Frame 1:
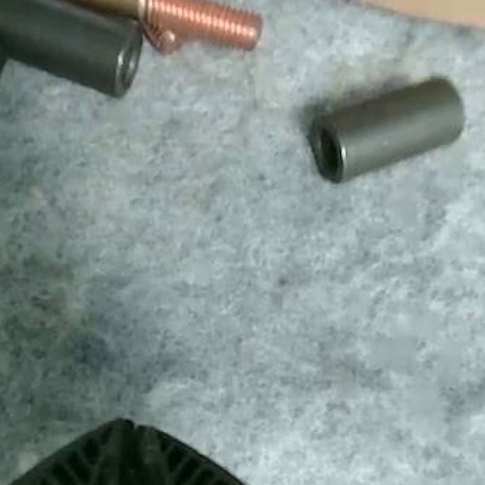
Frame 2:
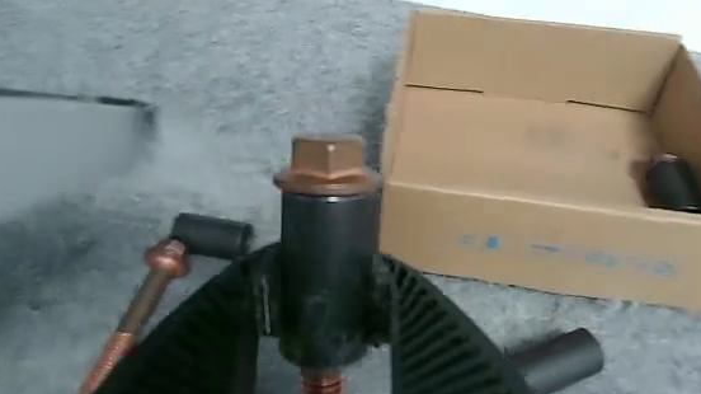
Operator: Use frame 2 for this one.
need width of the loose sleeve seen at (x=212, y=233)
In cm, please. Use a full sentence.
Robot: Edge to edge, the loose sleeve seen at (x=212, y=233) spans 1.7 centimetres.
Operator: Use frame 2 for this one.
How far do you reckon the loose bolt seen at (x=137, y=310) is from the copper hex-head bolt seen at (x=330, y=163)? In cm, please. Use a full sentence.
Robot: The distance separating the loose bolt seen at (x=137, y=310) and the copper hex-head bolt seen at (x=330, y=163) is roughly 16.7 centimetres.
